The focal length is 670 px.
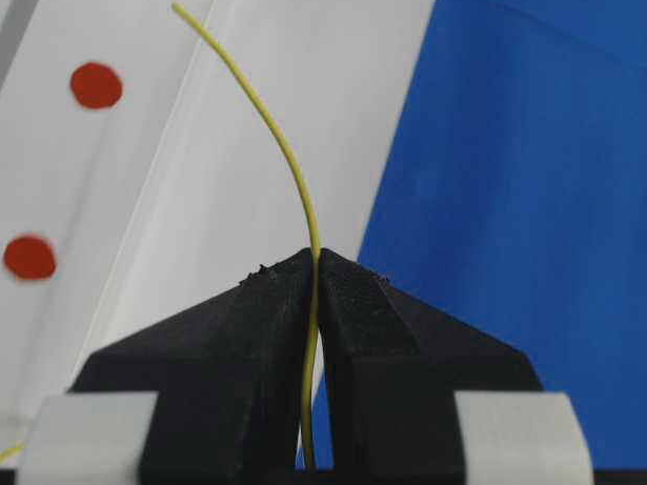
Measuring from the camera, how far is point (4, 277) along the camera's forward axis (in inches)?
8.50

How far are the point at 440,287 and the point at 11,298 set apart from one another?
0.17 metres

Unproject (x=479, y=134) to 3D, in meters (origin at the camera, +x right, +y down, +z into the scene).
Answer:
(0.068, -0.047, 0.293)

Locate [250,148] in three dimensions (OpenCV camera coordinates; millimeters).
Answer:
(-28, -36, 254)

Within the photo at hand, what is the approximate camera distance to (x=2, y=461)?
22.4 cm

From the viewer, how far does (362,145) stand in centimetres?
26.8

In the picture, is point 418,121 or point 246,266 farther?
point 418,121

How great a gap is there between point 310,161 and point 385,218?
42mm

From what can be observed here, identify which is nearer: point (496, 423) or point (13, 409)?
point (496, 423)

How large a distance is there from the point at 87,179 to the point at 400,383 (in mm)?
178

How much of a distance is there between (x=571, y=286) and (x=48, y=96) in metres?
0.23

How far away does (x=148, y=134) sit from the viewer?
230 millimetres

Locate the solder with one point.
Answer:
[291, 162]

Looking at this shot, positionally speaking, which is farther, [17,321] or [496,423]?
[17,321]

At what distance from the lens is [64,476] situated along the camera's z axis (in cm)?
6.3

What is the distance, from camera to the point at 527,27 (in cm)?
29.8

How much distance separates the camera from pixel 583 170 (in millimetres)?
303

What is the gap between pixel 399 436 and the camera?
67 mm
